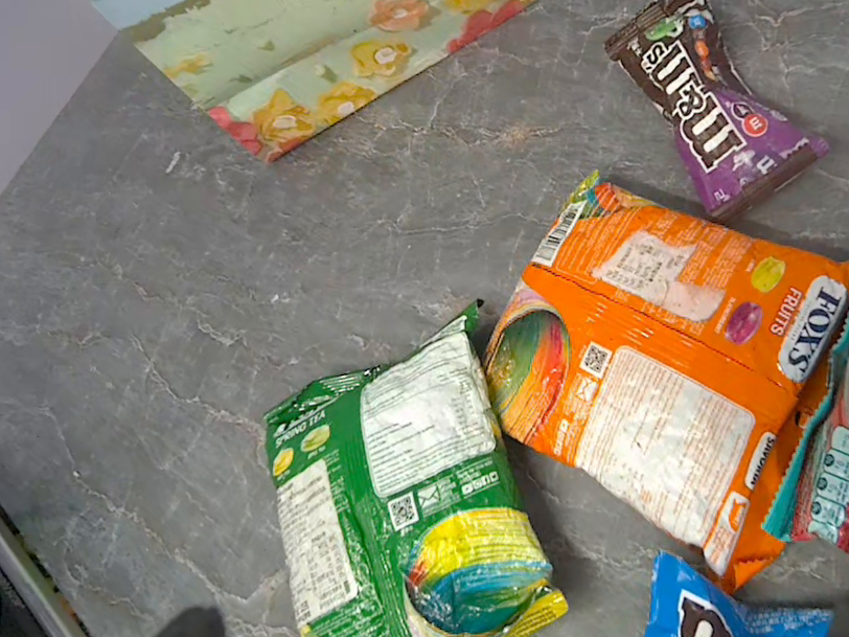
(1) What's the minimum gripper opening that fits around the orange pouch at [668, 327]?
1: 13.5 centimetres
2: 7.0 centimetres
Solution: 1: 13.5 centimetres
